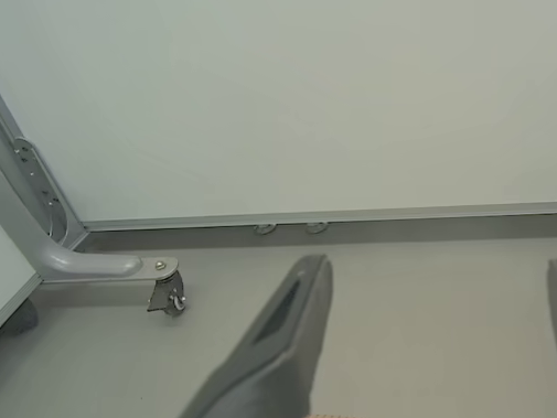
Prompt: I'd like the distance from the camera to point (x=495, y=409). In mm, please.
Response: 560

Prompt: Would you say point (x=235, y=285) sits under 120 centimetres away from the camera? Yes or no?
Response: Yes.

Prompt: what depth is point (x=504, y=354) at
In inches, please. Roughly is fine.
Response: 24

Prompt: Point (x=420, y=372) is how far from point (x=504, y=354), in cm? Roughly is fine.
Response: 11

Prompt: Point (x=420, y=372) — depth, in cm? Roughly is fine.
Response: 63

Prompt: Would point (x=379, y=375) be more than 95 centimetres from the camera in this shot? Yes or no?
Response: No.

